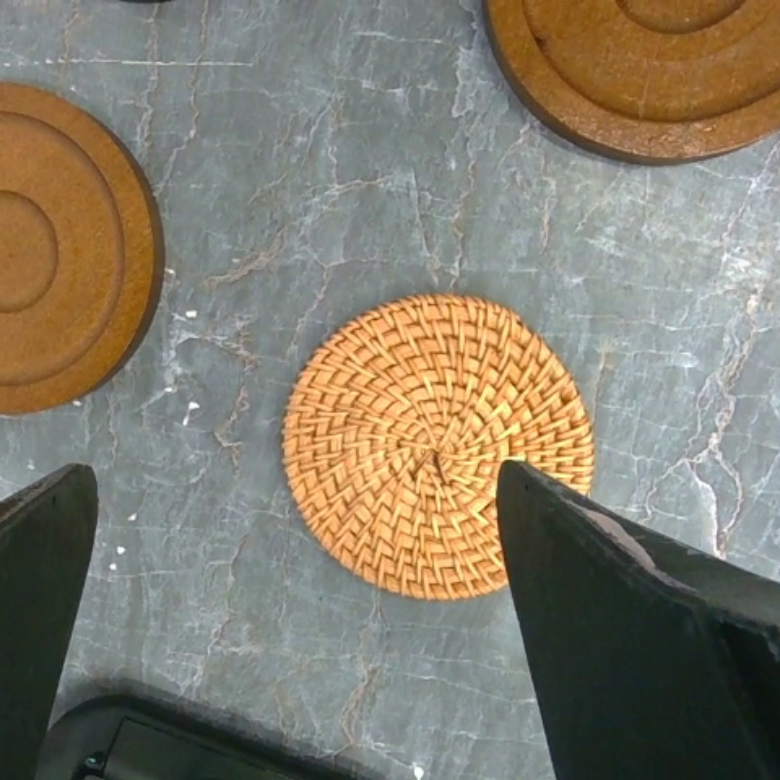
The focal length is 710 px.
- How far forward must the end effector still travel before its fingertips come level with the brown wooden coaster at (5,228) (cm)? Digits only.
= 11.4
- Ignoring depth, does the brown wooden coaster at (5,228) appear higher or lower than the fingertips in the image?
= higher
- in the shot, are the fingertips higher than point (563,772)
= yes
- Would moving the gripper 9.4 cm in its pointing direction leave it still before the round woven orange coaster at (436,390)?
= no
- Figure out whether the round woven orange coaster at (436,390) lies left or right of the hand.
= right
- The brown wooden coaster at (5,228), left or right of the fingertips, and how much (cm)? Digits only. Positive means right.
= -9.8
